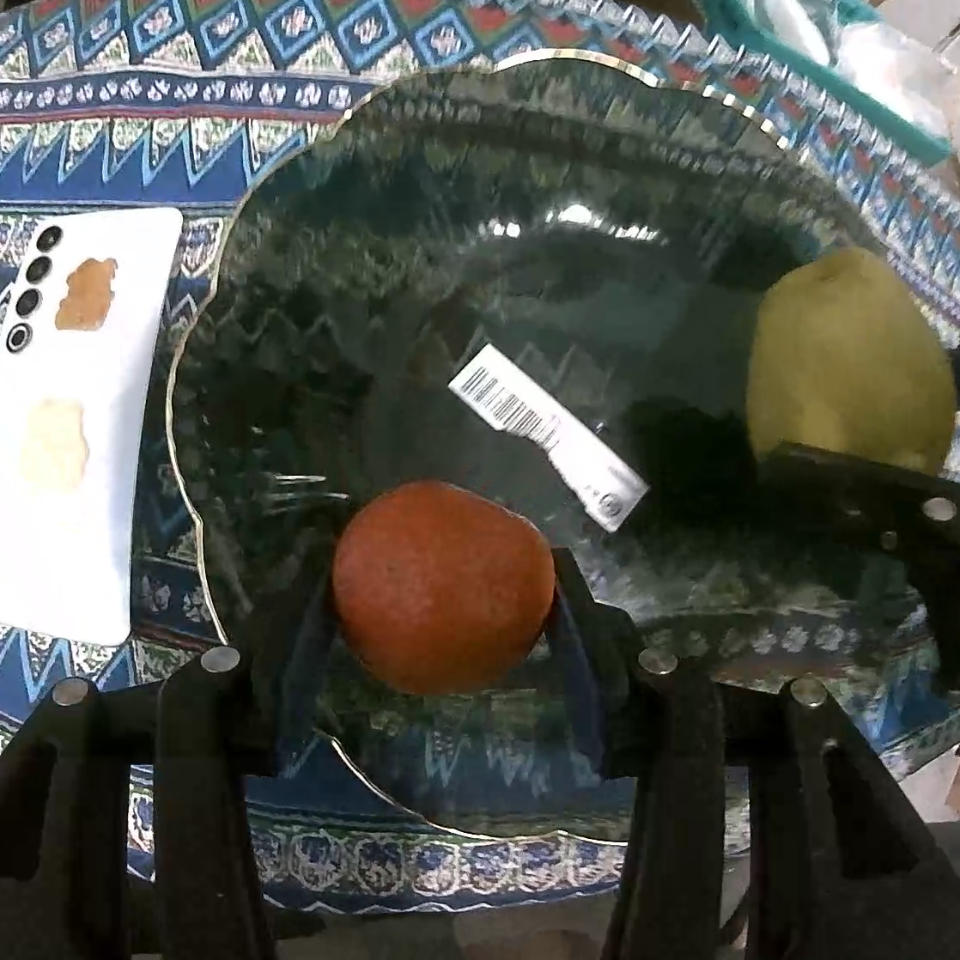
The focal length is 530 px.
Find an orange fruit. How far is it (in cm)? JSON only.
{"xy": [440, 586], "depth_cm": 9.1}
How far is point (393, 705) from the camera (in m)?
0.145
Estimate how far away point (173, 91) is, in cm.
18.2
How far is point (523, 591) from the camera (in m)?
0.096
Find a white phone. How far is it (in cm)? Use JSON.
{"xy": [70, 419], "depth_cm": 14.9}
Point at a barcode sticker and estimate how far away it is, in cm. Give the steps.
Position in the image: (544, 435)
Edges: (467, 362), (633, 511)
Size in pixels = sqrt((633 - 467)^2 + (511 - 362)^2) = 223 px
Real size: about 7.6 cm
Distance = focal length * real size / size in pixels = 530 * 7.6 / 223 = 18.1 cm
